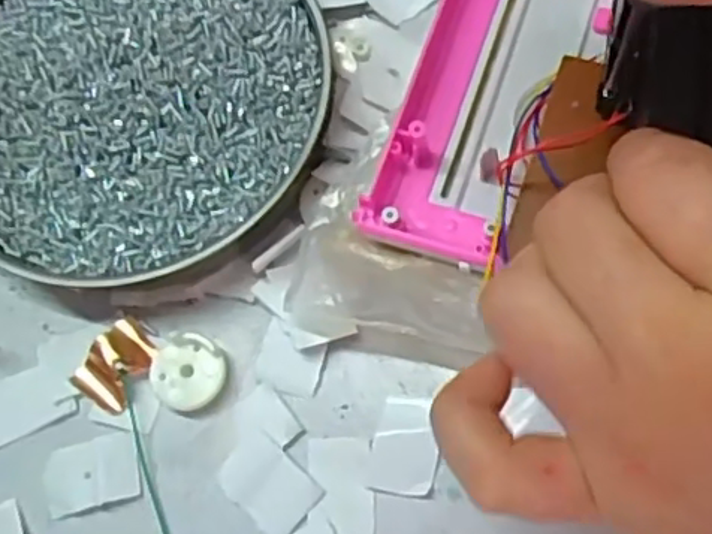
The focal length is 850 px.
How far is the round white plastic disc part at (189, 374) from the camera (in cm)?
26.5
